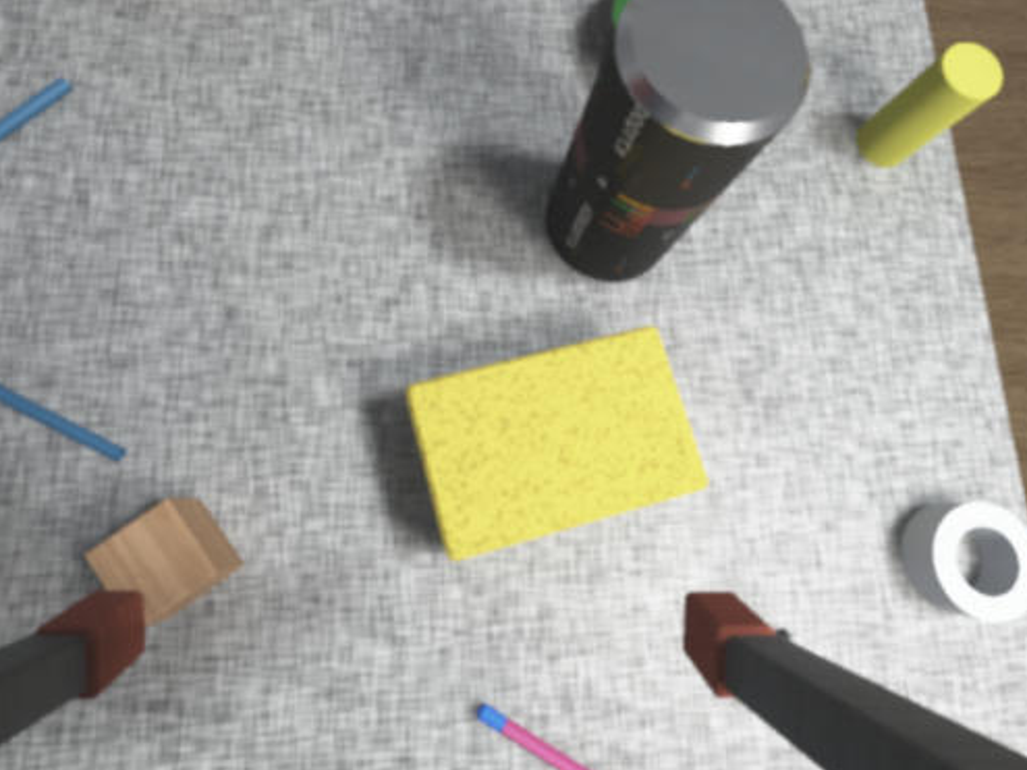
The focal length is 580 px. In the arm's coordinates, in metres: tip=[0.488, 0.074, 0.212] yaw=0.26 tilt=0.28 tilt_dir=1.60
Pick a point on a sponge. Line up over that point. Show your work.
Sponge: pixel (552, 441)
Going straight down, the gripper lands at: (422, 559)
Error right in the image ≈ 0.053 m
Error up in the image ≈ 0.050 m
Image right, in the arm's axes = (cos(yaw), sin(yaw)) = (cos(0.26), sin(0.26)) = (0.966, 0.257)
Image up, in the arm's axes = (-sin(yaw), cos(yaw)) = (-0.257, 0.966)
Move = error right × image right + error up × image up = 0.053 × (0.966, 0.257) + 0.050 × (-0.257, 0.966) = (0.038, 0.062) m
Target = tip + move = (0.488, 0.074) + (0.038, 0.062) = (0.526, 0.136) m
Length of the move = √(0.038² + 0.062²) = 0.073 m
Lined up before the move (within 0.02 m)? 0.073 ≥ 0.02, so no
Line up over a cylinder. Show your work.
Cylinder: pixel (930, 104)
Going straight down, the gripper lands at: (422, 559)
Error right in the image ≈ 0.242 m
Error up in the image ≈ 0.217 m
Image right, in the arm's axes = (cos(yaw), sin(yaw)) = (cos(0.26), sin(0.26)) = (0.966, 0.257)
Image up, in the arm's axes = (-sin(yaw), cos(yaw)) = (-0.257, 0.966)
Move = error right × image right + error up × image up = 0.242 × (0.966, 0.257) + 0.217 × (-0.257, 0.966) = (0.178, 0.272) m
Target = tip + move = (0.488, 0.074) + (0.178, 0.272) = (0.666, 0.346) m
Length of the move = √(0.178² + 0.272²) = 0.325 m
Lined up before the move (within 0.02 m)? 0.325 ≥ 0.02, so no
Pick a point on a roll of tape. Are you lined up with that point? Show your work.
Roll of tape: pixel (998, 561)
Going straight down, the gripper lands at: (422, 559)
Error right in the image ≈ 0.275 m
Error up in the image ≈ -0.001 m
Image right, in the arm's axes = (cos(yaw), sin(yaw)) = (cos(0.26), sin(0.26)) = (0.966, 0.257)
Image up, in the arm's axes = (-sin(yaw), cos(yaw)) = (-0.257, 0.966)
Move = error right × image right + error up × image up = 0.275 × (0.966, 0.257) + (-0.001) × (-0.257, 0.966) = (0.266, 0.070) m
Target = tip + move = (0.488, 0.074) + (0.266, 0.070) = (0.754, 0.144) m
Length of the move = √(0.266² + 0.070²) = 0.275 m
Lined up (within 0.02 m)? 0.275 ≥ 0.02, so no
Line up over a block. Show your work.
Block: pixel (167, 557)
Going straight down, the gripper lands at: (422, 559)
Error right in the image ≈ -0.097 m
Error up in the image ≈ 0.004 m
Image right, in the arm's axes = (cos(yaw), sin(yaw)) = (cos(0.26), sin(0.26)) = (0.966, 0.257)
Image up, in the arm's axes = (-sin(yaw), cos(yaw)) = (-0.257, 0.966)
Move = error right × image right + error up × image up = -0.097 × (0.966, 0.257) + 0.004 × (-0.257, 0.966) = (-0.095, -0.021) m
Target = tip + move = (0.488, 0.074) + (-0.095, -0.021) = (0.393, 0.053) m
Length of the move = √((-0.095)² + (-0.021)²) = 0.097 m
Lined up before the move (within 0.02 m)? 0.097 ≥ 0.02, so no
